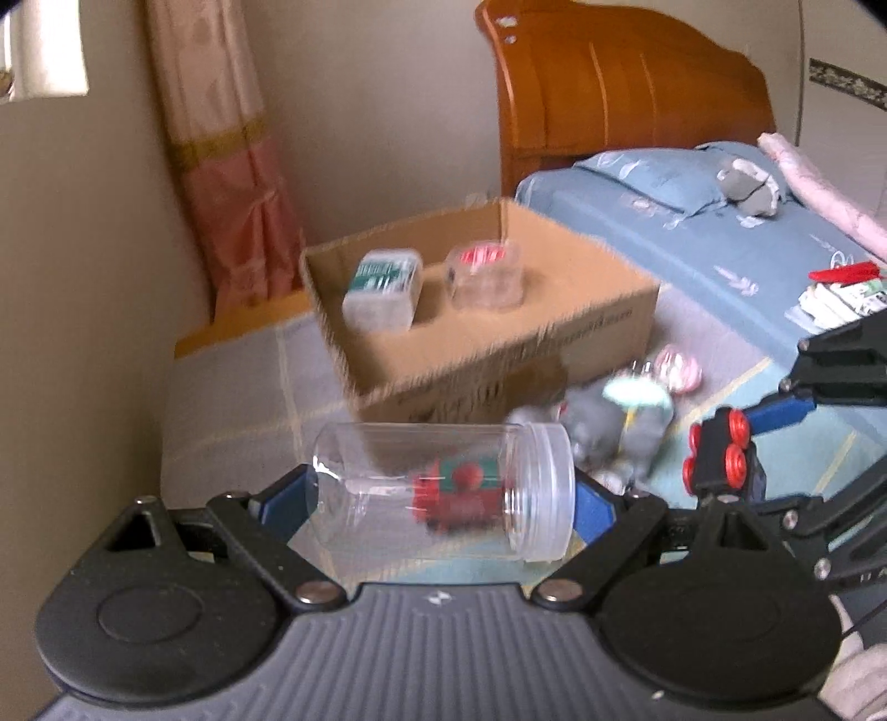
please estimate depth for the wooden headboard
Report lengths in cm. Just the number.
Answer: 108.8
Out of the grey elephant toy and the white bottle, which is closer in?
Answer: grey elephant toy
What's the camera depth reading for the open cardboard box, in cm? Just the number.
Answer: 25.0
Please work out how wide the white bottle is. Report lengths in cm. Just the number.
Answer: 6.5
